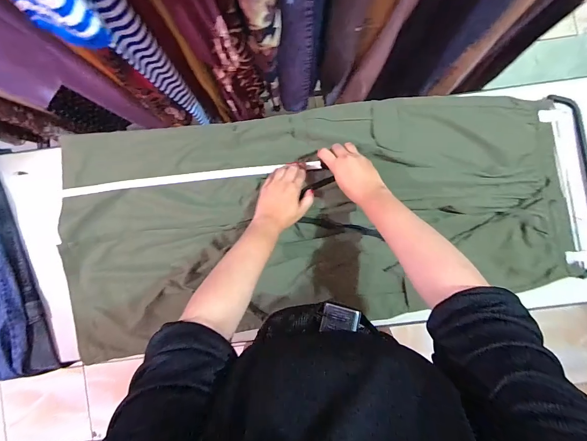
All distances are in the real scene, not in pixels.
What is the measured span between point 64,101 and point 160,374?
81.1 cm

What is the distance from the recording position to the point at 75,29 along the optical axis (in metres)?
0.307

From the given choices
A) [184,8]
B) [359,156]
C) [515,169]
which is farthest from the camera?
[515,169]

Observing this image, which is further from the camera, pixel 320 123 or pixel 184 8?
pixel 320 123

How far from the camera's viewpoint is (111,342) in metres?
0.612

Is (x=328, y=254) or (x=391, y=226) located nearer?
(x=391, y=226)

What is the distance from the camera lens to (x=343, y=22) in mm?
529

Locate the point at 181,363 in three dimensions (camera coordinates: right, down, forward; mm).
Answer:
(-113, 144, 304)

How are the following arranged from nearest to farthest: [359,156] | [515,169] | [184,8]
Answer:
[184,8] → [359,156] → [515,169]

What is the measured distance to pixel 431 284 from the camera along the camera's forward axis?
1.328ft

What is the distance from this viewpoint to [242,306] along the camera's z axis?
440mm

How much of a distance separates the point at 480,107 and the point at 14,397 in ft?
6.783

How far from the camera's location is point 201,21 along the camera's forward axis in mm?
418

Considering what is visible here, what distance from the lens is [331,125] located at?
2.008ft

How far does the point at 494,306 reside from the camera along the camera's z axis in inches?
13.27

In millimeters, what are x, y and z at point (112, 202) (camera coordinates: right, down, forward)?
(-377, -39, 616)

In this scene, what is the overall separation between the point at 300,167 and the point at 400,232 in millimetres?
243

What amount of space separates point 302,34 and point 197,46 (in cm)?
19.9

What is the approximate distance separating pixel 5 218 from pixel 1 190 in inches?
2.50

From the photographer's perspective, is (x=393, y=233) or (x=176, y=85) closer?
(x=393, y=233)

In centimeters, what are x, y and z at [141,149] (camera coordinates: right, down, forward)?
(-32.3, -15.2, 62.3)

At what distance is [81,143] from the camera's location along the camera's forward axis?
1.995 feet

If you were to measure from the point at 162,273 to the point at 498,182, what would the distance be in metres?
0.708
